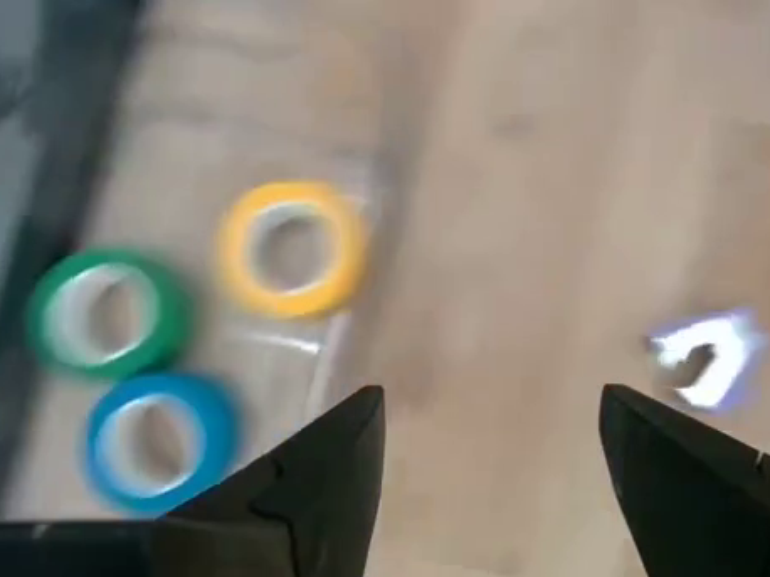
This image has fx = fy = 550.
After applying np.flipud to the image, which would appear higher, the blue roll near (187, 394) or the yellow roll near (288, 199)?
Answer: The blue roll
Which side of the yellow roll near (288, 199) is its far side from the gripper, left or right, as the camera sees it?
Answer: Left
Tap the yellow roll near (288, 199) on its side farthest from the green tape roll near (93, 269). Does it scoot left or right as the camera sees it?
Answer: Left
